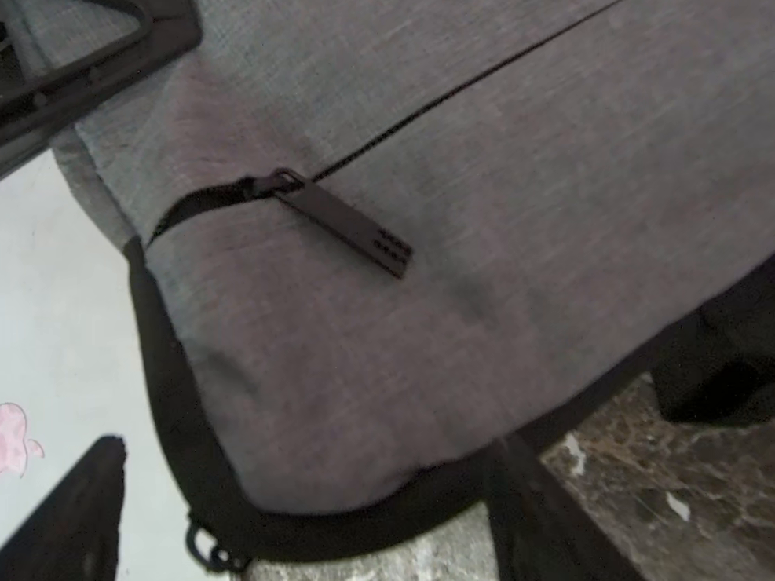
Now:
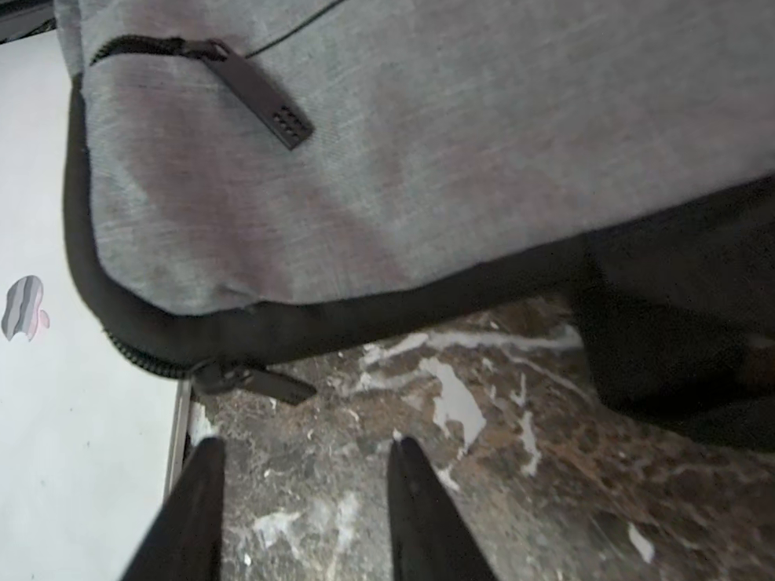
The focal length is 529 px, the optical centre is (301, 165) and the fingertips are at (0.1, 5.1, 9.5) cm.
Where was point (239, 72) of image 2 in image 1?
[321, 202]
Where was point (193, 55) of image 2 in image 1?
[267, 194]
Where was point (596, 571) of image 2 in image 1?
[649, 540]
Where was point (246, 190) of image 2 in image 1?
[361, 338]
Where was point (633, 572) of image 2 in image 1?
[677, 532]
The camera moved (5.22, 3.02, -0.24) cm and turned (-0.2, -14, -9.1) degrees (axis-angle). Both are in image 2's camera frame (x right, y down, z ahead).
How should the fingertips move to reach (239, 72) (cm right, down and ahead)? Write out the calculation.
Match in image 1: (321, 202)
Lens distortion: small
Corrected for the turn = (321, 202) rotated by (0.2, 14, 9.1) degrees = (447, 215)
Parallax in x = 447 - 239 = 208 px
Pixels from centre = 447 - 301 = 146 px
Depth = (focal length × move right - pixels from centre × move ahead) / parallax = (529 × 5.22 - 146 × (-0.24)) / 208 = (2761.38 - (-35.04)) / 208 = 2796.42 / 208 = 13.4 cm
Right of the camera ≈ -1.6 cm
Down from the camera ≈ -2.2 cm
Offset = (right, down, depth) - fingertips = (-1.6, -2.2, 13.4) - (0.1, 5.1, 9.5) = (-1.7, -7.3, 3.9) cm
Between the fingers? no
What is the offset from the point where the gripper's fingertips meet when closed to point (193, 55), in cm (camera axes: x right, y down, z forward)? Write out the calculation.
Match in image 1: (267, 194)
Lens distortion: small
Corrected for the turn = (267, 194) rotated by (0.2, 14, 9.1) degrees = (393, 197)
Parallax in x = 393 - 193 = 200 px
Pixels from centre = 393 - 301 = 92 px
Depth = (focal length × move right - pixels from centre × move ahead) / parallax = (529 × 5.22 - 92 × (-0.24)) / 200 = (2761.38 - (-22.08)) / 200 = 2783.46 / 200 = 13.9 cm
Right of the camera ≈ -2.8 cm
Down from the camera ≈ -2.7 cm
Offset = (right, down, depth) - fingertips = (-2.8, -2.7, 13.9) - (0.1, 5.1, 9.5) = (-2.9, -7.8, 4.4) cm
Between the fingers? no
